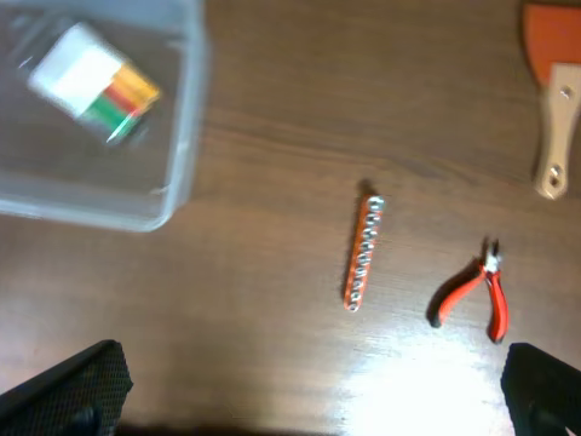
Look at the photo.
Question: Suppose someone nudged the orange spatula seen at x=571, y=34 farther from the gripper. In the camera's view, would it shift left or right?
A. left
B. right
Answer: B

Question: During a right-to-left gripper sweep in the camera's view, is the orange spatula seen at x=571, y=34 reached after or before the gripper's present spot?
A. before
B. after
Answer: A

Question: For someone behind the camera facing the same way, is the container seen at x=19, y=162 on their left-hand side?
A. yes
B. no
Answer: A

